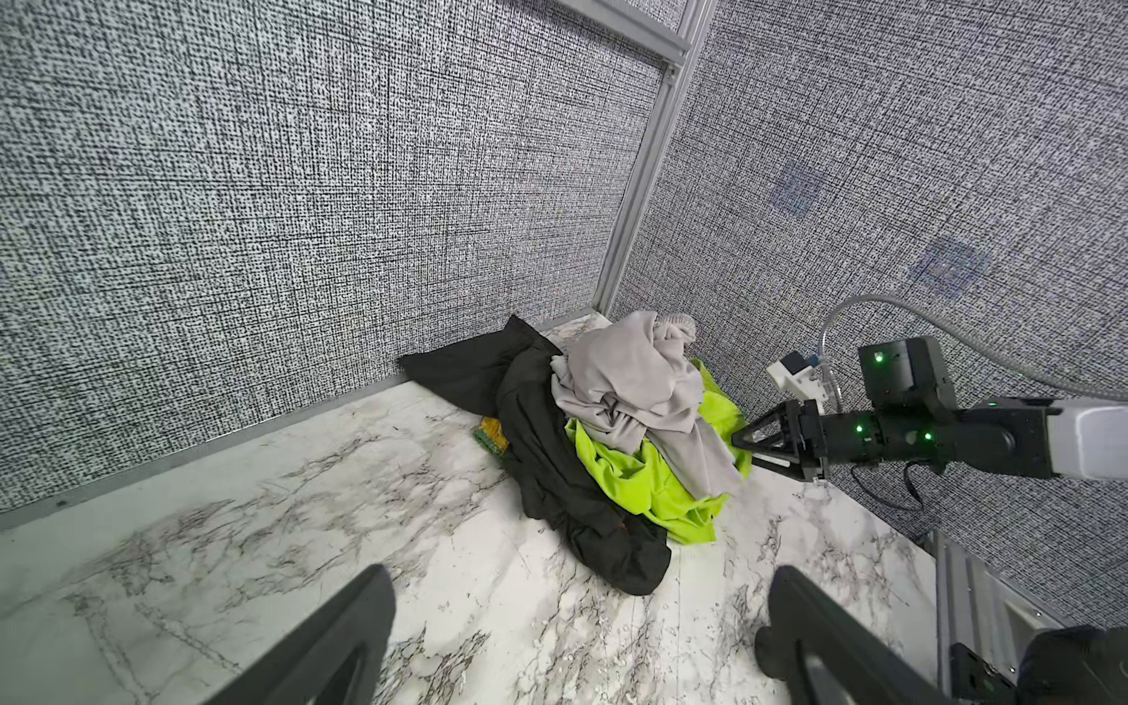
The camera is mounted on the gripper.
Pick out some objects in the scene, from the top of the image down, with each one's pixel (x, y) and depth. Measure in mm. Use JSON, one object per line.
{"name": "black cloth", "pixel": [505, 374], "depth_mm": 524}
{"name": "gray cloth", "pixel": [628, 380], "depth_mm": 455}
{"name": "neon yellow cloth", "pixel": [643, 483], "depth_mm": 435}

